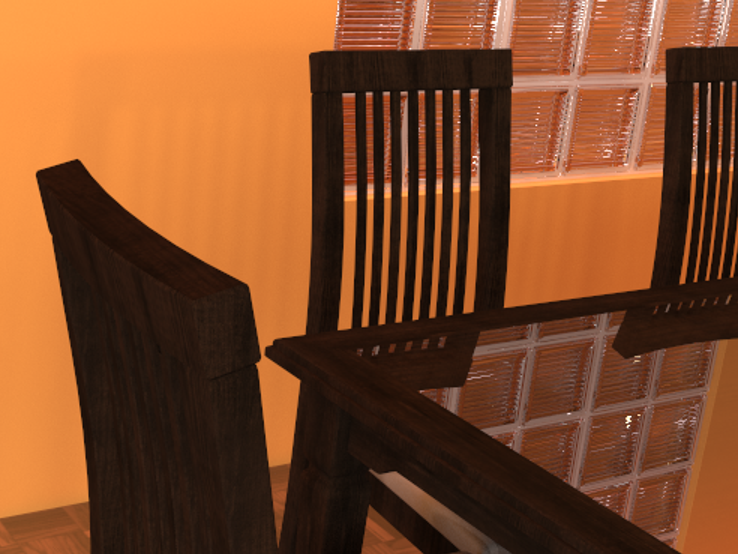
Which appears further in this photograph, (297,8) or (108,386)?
(297,8)

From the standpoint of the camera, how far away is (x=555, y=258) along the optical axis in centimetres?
254

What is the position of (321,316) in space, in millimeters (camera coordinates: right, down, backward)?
(-56, 46, -1559)

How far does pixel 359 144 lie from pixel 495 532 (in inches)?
24.2

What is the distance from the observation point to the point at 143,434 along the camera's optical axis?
867 mm

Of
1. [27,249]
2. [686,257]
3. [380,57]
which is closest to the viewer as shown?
[380,57]

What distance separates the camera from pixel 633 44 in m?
2.51

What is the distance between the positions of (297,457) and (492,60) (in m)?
0.54

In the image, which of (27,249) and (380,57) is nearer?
(380,57)

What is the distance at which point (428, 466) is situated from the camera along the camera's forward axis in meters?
1.07

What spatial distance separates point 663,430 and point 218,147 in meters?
1.06

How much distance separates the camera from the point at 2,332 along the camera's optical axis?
1.92 m

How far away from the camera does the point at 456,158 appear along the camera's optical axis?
7.71 ft

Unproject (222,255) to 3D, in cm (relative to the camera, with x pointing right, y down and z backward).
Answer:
(-23, -3, -210)

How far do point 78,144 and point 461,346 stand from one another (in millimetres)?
832

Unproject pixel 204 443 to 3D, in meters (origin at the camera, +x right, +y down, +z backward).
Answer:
(-0.09, 0.09, -0.72)

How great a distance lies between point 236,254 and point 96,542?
1147mm

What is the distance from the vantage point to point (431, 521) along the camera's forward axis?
1.36 m

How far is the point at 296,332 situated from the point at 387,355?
1.00m

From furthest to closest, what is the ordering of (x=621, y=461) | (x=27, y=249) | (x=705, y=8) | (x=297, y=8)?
(x=705, y=8)
(x=297, y=8)
(x=27, y=249)
(x=621, y=461)

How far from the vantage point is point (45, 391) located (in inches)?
78.4

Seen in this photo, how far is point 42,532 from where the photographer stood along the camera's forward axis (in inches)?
78.2

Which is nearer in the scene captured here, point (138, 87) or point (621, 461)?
point (621, 461)
